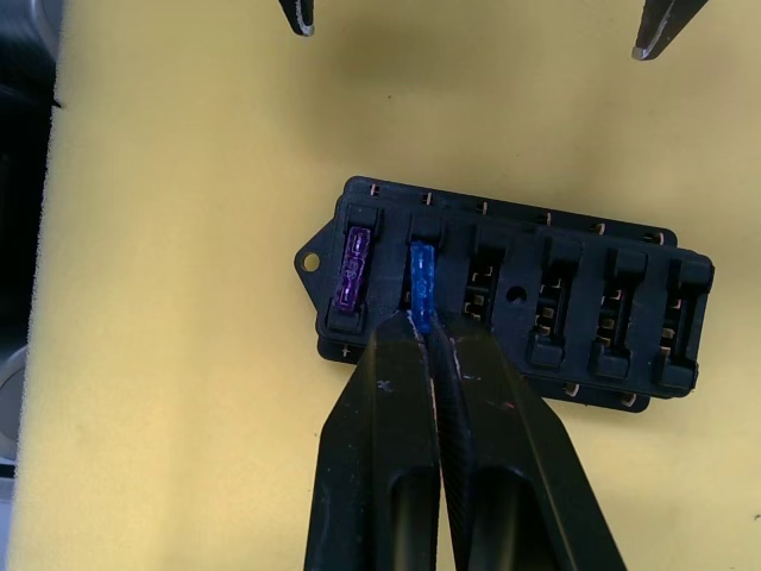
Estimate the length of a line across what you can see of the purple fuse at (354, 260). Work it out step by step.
Physical span ≈ 1.9 cm
Edge pixels: (344, 310), (361, 228)
Apparent span = sqrt((361 - 344)^2 + (310 - 228)^2) = 84 px
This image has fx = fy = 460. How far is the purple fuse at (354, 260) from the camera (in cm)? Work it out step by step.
Depth = focal length * physical span / apparent span = 460 * 1.9 / 84 = 10.4 cm
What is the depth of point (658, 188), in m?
0.130
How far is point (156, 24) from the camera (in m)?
0.132
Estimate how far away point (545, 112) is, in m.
0.129
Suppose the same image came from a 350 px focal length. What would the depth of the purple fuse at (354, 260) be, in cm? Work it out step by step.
Depth = focal length * physical span / apparent span = 350 * 1.9 / 84 = 7.9 cm
